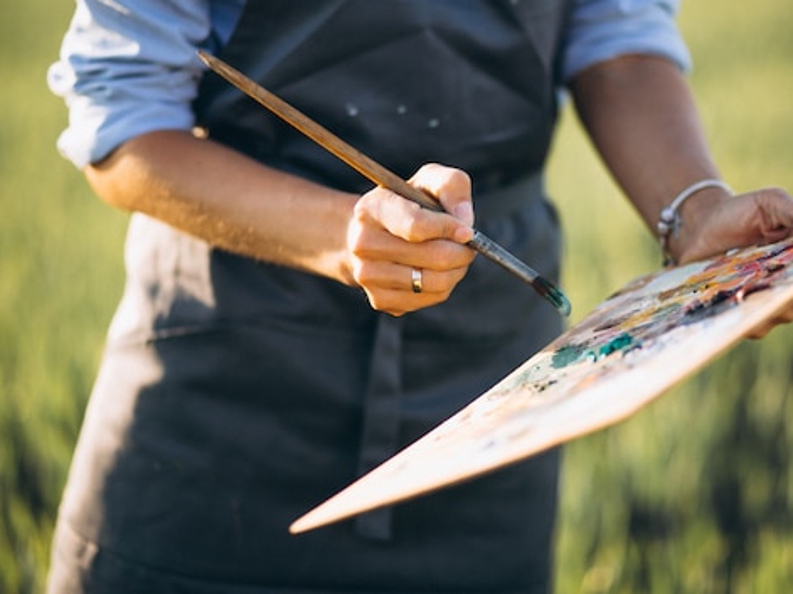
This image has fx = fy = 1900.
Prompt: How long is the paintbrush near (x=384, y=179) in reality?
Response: 27.5 cm.

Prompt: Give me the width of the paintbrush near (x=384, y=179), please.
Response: 1.0 cm.

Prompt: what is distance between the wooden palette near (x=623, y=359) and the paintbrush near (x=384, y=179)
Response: 18.3 cm.

